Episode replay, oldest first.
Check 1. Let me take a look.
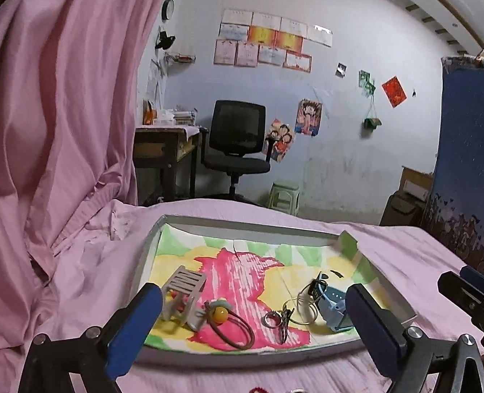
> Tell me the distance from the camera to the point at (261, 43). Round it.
1.8 m.
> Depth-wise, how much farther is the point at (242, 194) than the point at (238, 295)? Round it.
2.0 m.
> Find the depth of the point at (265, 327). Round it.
0.2 m.
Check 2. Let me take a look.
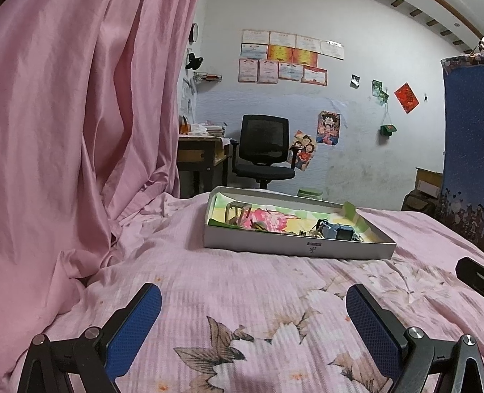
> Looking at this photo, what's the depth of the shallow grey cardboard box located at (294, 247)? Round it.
0.3 m.
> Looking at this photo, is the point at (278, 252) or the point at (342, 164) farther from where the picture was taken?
The point at (342, 164).
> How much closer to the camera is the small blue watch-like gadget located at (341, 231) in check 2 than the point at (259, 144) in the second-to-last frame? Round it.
1.5 m.
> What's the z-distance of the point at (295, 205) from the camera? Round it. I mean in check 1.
2.0 m.
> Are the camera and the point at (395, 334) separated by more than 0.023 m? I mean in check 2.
Yes.
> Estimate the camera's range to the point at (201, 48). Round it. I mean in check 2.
2.0 m.
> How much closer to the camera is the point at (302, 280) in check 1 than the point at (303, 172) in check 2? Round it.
2.0 m.
